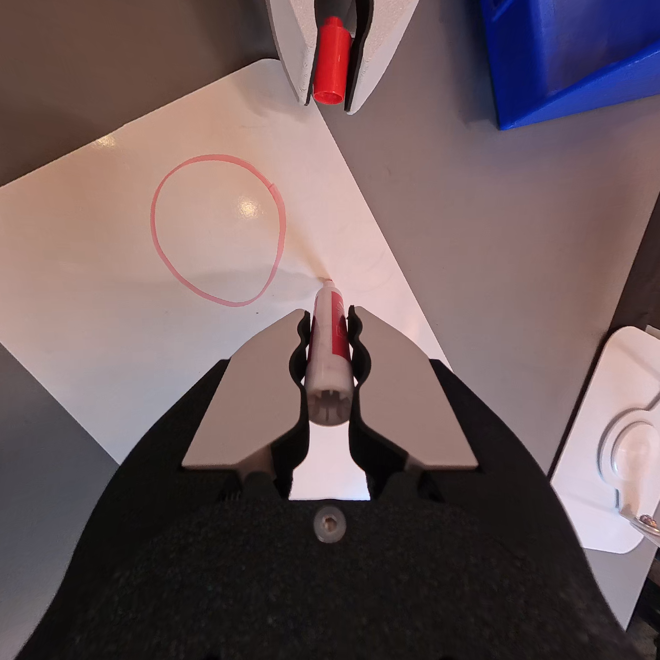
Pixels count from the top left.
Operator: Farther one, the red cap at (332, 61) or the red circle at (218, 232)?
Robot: red circle
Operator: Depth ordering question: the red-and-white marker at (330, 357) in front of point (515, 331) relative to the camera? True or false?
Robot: true
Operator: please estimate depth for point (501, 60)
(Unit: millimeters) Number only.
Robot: 184
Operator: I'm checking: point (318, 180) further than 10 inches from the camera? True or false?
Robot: false
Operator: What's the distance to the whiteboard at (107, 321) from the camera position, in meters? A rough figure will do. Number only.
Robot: 0.17
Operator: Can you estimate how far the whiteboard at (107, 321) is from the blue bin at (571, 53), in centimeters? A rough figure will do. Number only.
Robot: 39
